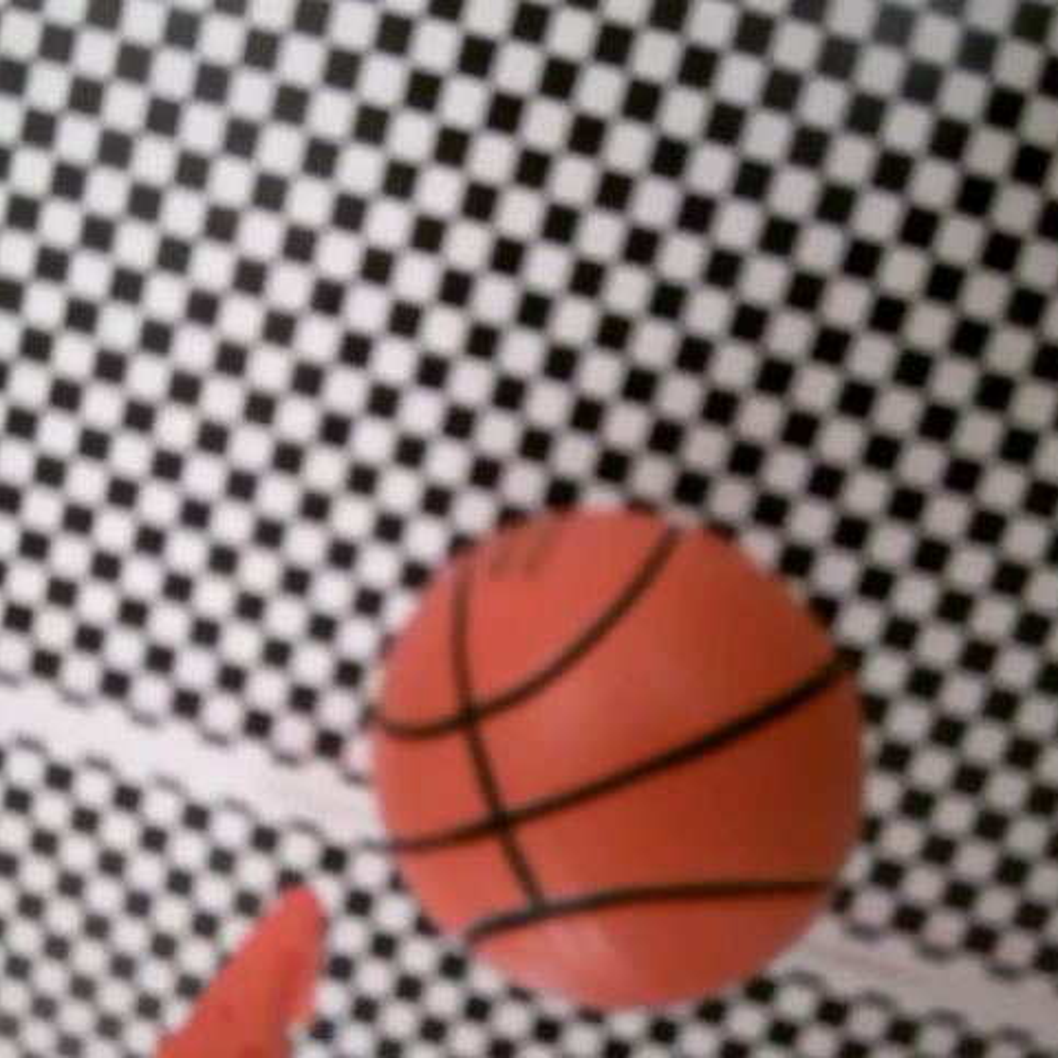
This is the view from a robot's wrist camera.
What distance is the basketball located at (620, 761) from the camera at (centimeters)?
7.4 centimeters or so.

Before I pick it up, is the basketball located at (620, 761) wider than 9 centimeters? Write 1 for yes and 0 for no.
0

